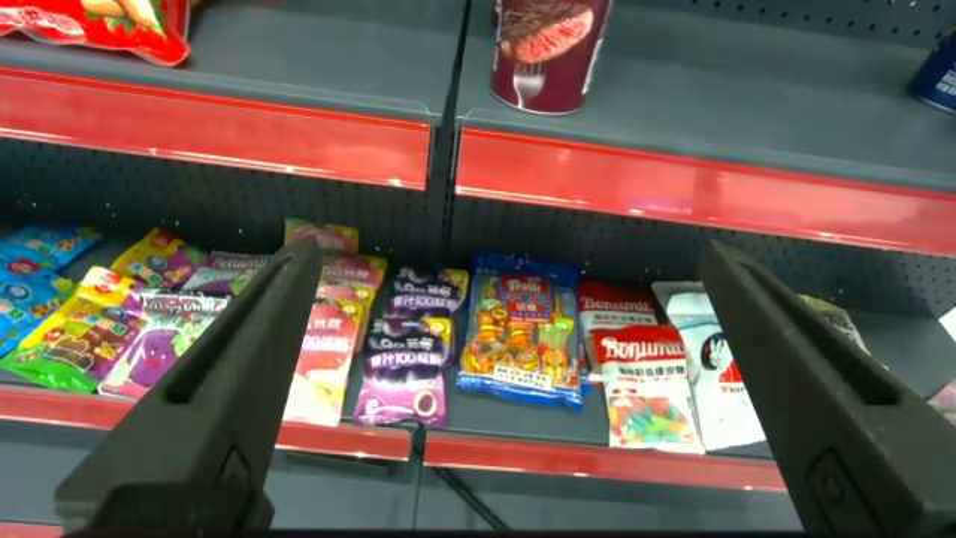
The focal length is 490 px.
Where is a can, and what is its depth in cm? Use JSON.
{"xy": [548, 39], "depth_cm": 28.1}
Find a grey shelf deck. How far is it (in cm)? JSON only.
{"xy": [725, 90], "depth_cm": 37.9}
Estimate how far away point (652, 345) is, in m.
0.67
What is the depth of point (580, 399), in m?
0.62
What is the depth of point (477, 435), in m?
0.59
